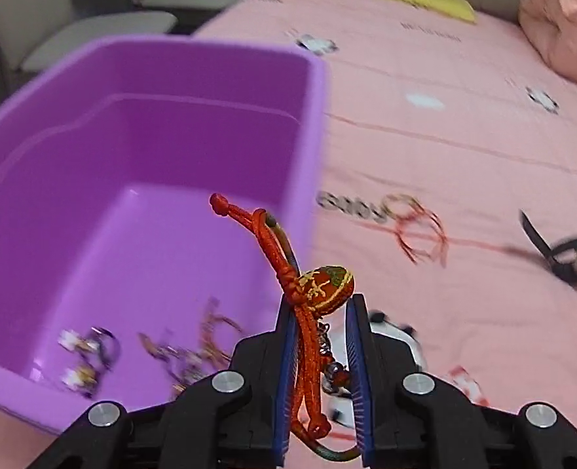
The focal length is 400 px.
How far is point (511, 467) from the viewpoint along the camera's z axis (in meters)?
0.061

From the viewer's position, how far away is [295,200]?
0.201 m

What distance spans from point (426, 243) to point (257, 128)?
0.231 metres

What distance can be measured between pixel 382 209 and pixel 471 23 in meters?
1.272

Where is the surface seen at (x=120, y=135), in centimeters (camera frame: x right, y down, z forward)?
(-19.3, -10.8, 42.0)

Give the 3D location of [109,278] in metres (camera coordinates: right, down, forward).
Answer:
(-0.180, 0.046, 0.373)

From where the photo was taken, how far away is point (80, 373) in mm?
297

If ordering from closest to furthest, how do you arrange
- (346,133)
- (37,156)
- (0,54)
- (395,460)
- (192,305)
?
1. (395,460)
2. (37,156)
3. (192,305)
4. (346,133)
5. (0,54)

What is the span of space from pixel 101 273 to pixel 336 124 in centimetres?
41.5

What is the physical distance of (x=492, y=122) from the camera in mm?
688

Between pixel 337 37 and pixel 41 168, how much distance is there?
32.76 inches

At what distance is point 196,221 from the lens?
43.8 centimetres

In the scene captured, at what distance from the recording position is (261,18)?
985mm

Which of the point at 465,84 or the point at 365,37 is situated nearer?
the point at 465,84

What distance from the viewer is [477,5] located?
56.88 inches

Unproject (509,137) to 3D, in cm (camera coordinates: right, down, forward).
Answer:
(41.1, -17.7, 65.5)

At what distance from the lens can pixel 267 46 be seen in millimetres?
357

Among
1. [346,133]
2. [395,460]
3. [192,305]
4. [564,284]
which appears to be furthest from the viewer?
[346,133]

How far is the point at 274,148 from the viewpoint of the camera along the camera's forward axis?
0.415 metres

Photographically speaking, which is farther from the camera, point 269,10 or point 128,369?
point 269,10

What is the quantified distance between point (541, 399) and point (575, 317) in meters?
0.131

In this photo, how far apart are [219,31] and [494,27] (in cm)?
113.4

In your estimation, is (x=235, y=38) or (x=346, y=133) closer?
(x=346, y=133)
